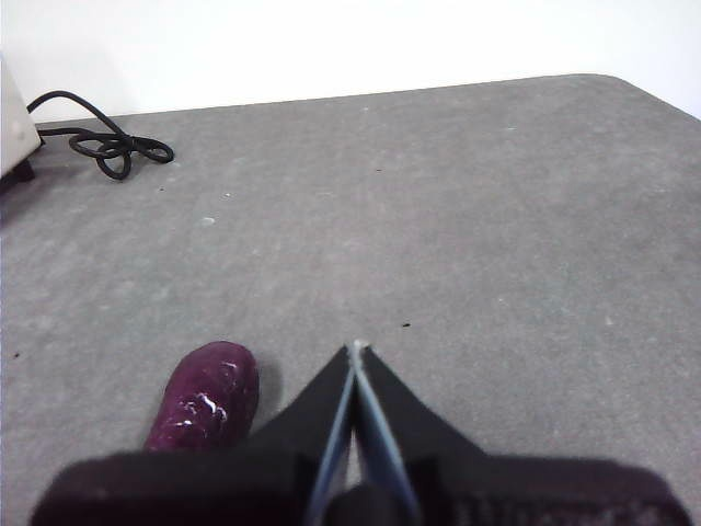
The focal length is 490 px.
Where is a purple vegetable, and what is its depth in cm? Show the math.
Location: (210, 399)
Edges: (167, 387), (251, 419)
Size in the image = sqrt((251 - 167)**2 + (419 - 387)**2) = 90 px
Physical size ~ 4.2 cm
Depth = focal length * physical size / size in the image = 490 * 4.2 / 90 = 22.9 cm
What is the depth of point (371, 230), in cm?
41.4
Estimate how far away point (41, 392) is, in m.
0.29
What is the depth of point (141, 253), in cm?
40.7
